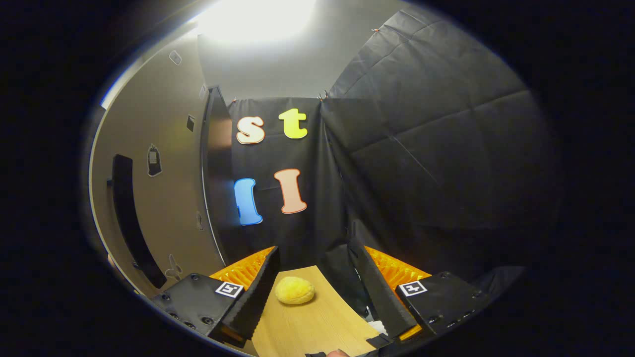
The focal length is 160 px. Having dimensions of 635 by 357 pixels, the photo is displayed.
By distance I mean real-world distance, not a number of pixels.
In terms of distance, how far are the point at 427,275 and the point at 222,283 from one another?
0.133 m

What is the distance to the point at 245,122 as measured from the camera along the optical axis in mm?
794

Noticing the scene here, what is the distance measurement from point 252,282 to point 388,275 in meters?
0.092

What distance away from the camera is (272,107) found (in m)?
0.860

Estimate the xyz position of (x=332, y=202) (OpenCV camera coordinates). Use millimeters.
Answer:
(91, 139, 977)

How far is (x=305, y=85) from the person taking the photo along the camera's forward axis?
98.6cm

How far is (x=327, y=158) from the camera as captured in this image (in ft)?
3.247

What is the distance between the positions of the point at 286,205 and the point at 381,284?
0.840 metres

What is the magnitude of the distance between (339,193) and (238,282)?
91.9cm

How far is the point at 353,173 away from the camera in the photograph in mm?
897

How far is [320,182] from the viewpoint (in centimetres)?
98.3

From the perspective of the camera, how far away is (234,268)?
0.297 feet

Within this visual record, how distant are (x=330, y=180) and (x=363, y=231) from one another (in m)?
0.407

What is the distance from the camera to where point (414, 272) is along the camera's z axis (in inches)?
3.12

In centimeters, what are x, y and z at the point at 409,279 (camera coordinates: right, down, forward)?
(6.1, 7.4, 7.3)

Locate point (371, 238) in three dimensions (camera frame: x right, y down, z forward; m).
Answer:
(0.308, 0.367, 0.820)

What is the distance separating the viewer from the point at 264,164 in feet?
2.763
